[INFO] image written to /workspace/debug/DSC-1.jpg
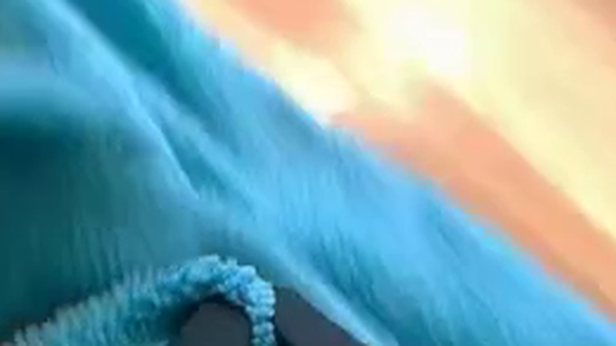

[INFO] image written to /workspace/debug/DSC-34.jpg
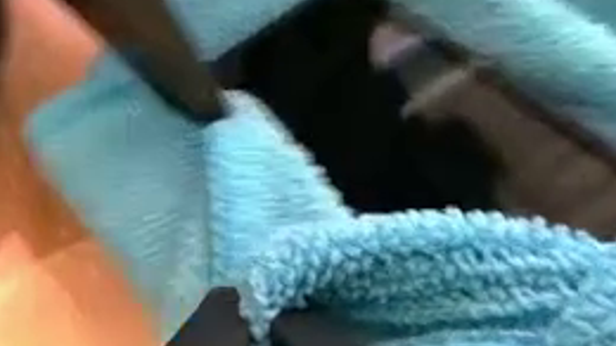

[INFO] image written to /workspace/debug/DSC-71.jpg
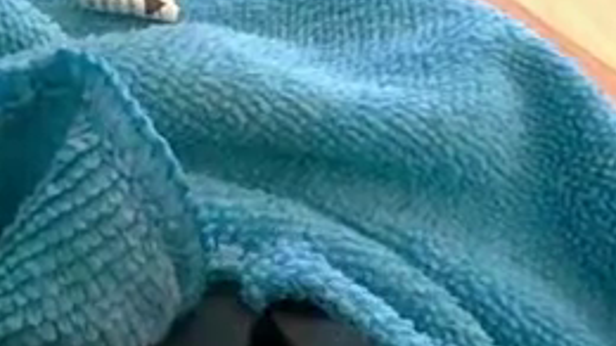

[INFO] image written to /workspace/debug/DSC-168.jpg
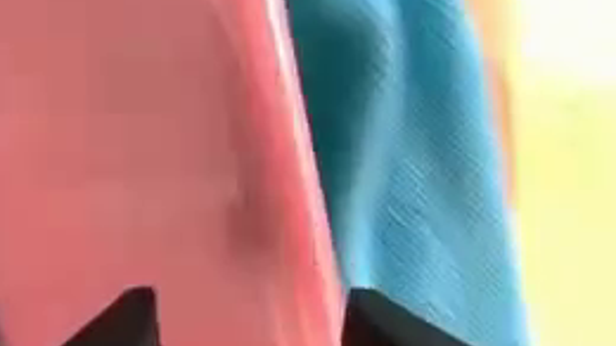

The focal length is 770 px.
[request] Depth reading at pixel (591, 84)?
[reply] 21.7 centimeters
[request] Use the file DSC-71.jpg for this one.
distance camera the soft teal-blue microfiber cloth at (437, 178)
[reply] 14.2 centimeters
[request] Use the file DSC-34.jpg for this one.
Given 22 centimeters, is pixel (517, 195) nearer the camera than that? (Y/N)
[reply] Y
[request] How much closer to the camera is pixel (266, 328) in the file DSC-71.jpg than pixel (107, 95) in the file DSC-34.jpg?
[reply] 5.4 centimeters
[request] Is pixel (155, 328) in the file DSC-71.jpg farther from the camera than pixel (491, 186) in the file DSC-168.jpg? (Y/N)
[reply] N
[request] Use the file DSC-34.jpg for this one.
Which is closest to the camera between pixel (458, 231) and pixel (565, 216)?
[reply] Pixel (458, 231)
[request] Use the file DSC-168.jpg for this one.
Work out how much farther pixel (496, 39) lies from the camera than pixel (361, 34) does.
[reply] 3.0 centimeters
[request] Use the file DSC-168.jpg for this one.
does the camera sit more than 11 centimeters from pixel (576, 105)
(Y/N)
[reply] Y
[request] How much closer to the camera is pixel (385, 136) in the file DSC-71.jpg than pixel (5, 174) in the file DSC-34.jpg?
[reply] 2.7 centimeters
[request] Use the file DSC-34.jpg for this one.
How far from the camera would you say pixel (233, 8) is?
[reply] 16.2 centimeters
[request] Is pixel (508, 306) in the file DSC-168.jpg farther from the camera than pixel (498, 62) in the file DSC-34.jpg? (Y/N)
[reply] Y
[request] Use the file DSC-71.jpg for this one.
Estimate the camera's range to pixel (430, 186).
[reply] 14.1 centimeters
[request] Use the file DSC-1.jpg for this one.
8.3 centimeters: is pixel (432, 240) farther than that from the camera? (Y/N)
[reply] Y
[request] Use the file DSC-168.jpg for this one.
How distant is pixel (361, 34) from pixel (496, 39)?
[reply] 4.6 centimeters
